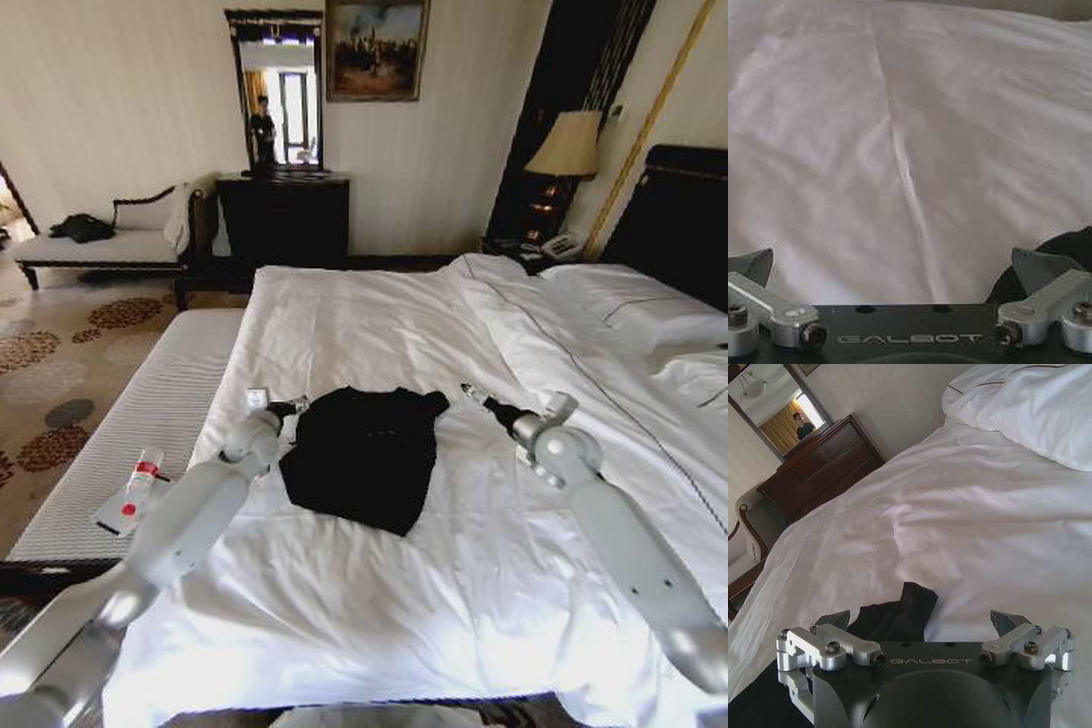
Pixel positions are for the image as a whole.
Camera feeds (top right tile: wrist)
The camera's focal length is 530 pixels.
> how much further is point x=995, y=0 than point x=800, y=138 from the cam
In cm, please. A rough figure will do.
276cm
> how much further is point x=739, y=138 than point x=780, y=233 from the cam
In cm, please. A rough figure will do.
16cm
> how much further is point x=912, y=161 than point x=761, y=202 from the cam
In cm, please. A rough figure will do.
9cm
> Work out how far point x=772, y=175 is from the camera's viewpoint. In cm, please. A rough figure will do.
51cm
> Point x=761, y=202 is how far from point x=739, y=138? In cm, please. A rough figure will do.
15cm
